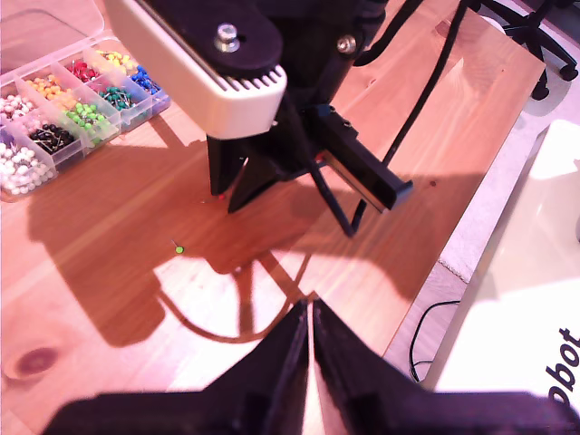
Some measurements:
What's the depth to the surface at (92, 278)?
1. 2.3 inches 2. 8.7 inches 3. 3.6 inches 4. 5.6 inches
2. 8.7 inches
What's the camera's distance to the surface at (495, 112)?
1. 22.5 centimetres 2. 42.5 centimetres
2. 42.5 centimetres
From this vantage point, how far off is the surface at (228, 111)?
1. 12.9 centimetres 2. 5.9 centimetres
1. 12.9 centimetres
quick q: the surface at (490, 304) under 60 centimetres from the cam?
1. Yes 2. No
1. Yes
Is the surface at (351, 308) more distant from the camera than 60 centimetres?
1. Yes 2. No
2. No
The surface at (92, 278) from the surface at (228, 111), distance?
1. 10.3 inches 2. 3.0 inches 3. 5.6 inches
3. 5.6 inches
